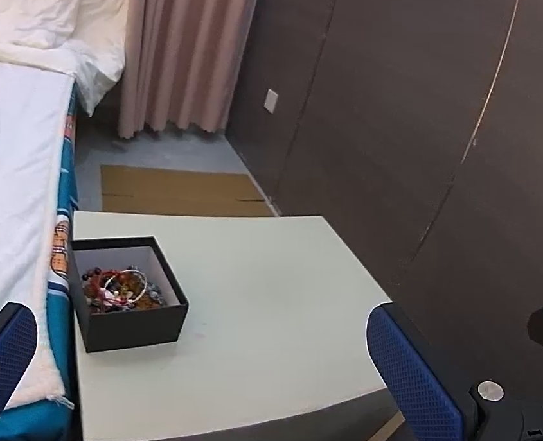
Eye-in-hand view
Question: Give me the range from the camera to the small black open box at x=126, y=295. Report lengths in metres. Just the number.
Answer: 0.405

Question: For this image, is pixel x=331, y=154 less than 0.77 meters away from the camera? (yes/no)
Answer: no

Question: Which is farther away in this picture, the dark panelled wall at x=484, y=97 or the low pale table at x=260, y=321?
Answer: dark panelled wall

